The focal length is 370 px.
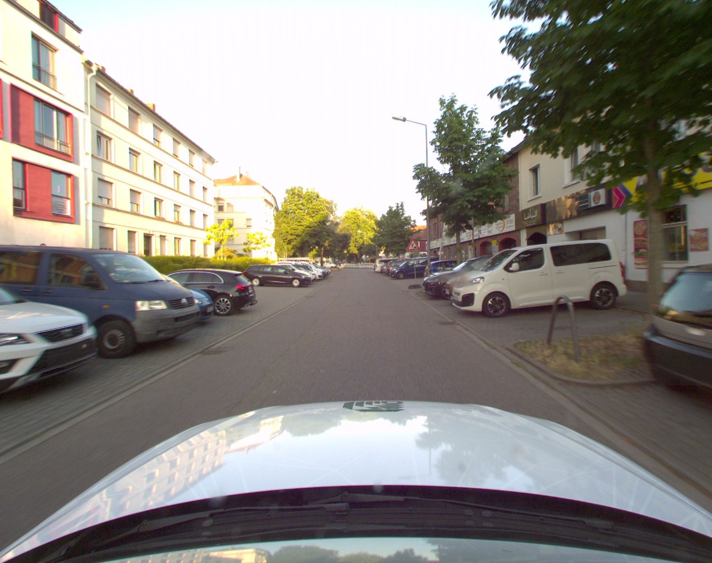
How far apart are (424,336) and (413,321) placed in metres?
1.90

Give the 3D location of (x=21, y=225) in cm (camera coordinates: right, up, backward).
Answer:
(-1650, 275, -1868)

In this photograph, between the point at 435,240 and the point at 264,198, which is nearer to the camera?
the point at 435,240

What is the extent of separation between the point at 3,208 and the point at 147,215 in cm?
1176

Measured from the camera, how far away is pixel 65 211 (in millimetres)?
21437

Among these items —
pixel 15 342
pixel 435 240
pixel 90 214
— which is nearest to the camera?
pixel 15 342

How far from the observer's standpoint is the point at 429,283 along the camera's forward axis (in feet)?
49.8

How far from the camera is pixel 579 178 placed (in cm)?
607

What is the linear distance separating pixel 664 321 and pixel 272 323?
8.22 m

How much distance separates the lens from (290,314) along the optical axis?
39.2ft

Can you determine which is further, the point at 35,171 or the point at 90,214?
the point at 90,214

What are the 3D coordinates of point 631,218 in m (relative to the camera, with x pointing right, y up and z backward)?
(9.55, 2.14, -12.30)

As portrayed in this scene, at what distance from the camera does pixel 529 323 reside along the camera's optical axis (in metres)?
8.50

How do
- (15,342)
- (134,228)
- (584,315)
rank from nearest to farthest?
(15,342) → (584,315) → (134,228)

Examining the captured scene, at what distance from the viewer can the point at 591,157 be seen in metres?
5.75

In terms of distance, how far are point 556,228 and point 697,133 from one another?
14032 millimetres

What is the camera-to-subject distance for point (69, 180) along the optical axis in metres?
21.5

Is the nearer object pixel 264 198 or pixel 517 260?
pixel 517 260

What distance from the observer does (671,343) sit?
363cm

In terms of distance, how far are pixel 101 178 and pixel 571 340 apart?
91.7ft

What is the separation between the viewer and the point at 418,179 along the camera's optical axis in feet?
56.5

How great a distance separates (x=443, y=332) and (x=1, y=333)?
276 inches

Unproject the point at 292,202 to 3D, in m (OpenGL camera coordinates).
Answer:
(-6.36, 7.94, -37.16)
